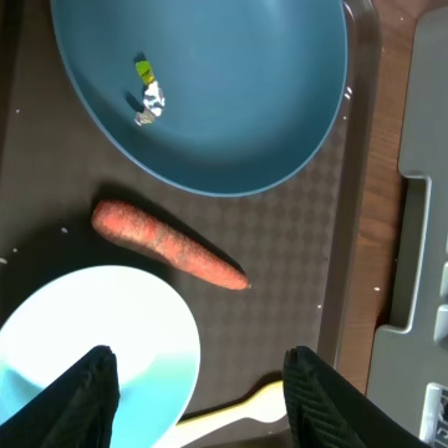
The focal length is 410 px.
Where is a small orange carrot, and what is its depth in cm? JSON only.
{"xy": [125, 224], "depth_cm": 24.4}
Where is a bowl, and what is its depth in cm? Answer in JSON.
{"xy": [108, 305], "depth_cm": 25.6}
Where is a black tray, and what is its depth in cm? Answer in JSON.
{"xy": [50, 166], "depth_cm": 24.4}
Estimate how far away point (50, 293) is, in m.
0.226
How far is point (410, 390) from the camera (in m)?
0.371
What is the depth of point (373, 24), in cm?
36.6
